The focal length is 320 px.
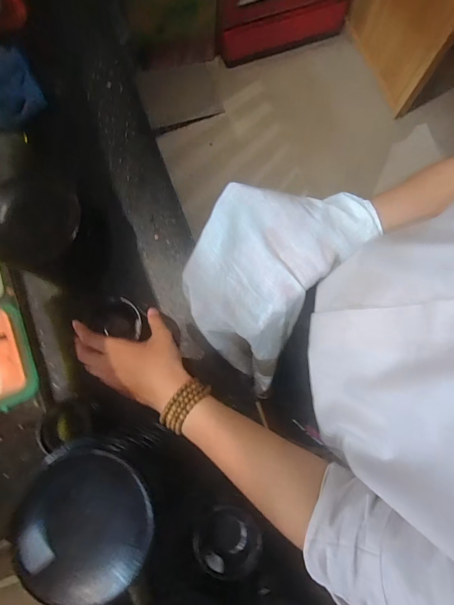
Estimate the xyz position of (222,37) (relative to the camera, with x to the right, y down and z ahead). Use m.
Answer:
(-0.024, -1.313, 1.601)

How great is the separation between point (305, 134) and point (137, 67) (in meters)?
0.926

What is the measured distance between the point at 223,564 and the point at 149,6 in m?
1.946

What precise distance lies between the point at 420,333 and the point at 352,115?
182.5 centimetres

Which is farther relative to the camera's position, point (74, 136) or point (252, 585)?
point (74, 136)

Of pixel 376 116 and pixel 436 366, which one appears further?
pixel 376 116

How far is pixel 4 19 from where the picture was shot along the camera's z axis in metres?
0.707

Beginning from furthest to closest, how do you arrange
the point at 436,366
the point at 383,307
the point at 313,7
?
1. the point at 313,7
2. the point at 383,307
3. the point at 436,366

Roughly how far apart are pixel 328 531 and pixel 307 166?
1818 mm

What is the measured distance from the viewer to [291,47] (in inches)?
66.61

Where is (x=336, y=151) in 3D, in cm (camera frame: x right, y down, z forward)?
(59.4, -82.0, 175.9)

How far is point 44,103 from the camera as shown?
2.149ft

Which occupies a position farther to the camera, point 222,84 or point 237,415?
point 222,84

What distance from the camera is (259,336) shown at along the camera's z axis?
1.329 ft

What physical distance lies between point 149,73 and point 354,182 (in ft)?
4.060

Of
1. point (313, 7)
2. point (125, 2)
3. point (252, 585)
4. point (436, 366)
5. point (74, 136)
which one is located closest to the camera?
point (436, 366)

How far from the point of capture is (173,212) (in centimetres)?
59.6

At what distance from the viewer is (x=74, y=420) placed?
45.9cm

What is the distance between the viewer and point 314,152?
175.7 cm

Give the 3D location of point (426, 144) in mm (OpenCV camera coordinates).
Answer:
(996, -793, 1618)

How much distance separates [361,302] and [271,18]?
184.4cm

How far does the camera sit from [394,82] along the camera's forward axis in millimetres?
1644

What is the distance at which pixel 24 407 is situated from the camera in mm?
532
